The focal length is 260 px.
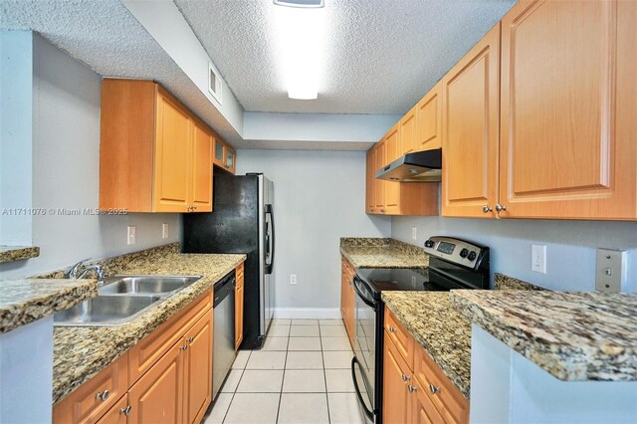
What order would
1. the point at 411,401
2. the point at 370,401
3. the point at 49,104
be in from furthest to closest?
the point at 370,401 > the point at 49,104 > the point at 411,401

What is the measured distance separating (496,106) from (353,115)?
1997mm

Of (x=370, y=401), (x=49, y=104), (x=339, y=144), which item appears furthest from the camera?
(x=339, y=144)

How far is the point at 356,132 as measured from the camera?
2918mm

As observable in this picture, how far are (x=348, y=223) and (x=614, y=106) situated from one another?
2812 mm

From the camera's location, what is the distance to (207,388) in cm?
171

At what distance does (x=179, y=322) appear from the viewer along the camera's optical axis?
1327 mm

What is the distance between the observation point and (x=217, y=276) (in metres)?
1.78

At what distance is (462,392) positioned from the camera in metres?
0.72

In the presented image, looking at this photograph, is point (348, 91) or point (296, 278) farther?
point (296, 278)

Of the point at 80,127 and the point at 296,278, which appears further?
the point at 296,278

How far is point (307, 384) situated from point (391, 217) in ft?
6.88

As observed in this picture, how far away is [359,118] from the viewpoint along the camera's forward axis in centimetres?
292

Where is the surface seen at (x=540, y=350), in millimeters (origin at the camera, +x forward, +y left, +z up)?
(379, -319, -199)

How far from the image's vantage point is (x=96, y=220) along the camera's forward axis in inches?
62.3

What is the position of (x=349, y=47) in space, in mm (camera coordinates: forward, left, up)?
(1716, -204, 1069)

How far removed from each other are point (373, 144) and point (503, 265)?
1921 millimetres

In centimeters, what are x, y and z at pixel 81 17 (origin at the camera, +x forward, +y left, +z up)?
(107, 96, 79)

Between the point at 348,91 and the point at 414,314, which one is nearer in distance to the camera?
the point at 414,314

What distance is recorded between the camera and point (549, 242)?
1.15m

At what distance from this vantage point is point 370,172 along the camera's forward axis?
3172 mm

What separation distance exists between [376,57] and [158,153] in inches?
62.1

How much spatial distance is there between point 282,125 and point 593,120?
2.56 m
